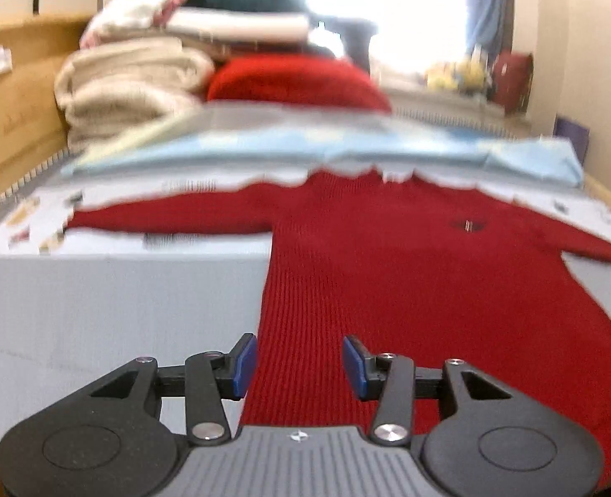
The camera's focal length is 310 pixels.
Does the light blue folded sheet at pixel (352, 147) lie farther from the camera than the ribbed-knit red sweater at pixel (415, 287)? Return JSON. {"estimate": true}
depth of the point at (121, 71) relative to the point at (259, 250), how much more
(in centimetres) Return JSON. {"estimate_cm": 35.6}
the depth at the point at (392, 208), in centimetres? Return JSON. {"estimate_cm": 50.3}
